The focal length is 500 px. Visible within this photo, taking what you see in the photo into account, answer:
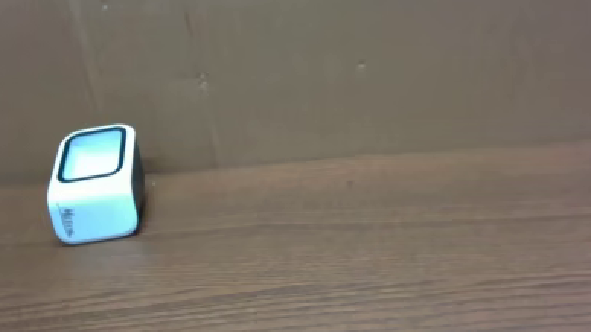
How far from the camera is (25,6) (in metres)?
0.584

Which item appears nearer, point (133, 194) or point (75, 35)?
point (133, 194)

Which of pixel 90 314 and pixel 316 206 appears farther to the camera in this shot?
pixel 316 206

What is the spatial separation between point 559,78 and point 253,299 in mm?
427

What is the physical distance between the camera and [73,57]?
606 millimetres

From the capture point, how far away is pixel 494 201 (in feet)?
1.630

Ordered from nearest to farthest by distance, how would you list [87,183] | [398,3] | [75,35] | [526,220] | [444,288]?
[444,288]
[526,220]
[87,183]
[398,3]
[75,35]

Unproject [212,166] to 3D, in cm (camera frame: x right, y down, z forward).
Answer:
(-11.1, 0.1, 65.2)

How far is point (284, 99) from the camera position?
609 mm

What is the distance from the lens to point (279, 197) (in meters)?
0.556

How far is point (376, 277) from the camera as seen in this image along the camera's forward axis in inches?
15.99

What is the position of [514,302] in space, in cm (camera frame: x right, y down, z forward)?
(15.7, 9.9, 36.6)

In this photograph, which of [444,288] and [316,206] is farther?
[316,206]

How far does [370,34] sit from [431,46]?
0.227ft

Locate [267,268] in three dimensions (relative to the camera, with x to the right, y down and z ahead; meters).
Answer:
(-0.025, 0.091, 0.432)

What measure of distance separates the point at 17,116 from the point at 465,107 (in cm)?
57.7

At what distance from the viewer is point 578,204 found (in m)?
0.476

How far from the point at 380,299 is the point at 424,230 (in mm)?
106

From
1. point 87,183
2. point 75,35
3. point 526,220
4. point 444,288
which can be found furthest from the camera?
point 75,35

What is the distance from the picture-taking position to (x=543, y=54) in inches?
22.42

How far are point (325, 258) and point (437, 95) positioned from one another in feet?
0.870

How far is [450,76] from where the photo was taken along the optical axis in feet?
1.921

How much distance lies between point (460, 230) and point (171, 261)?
0.269 meters
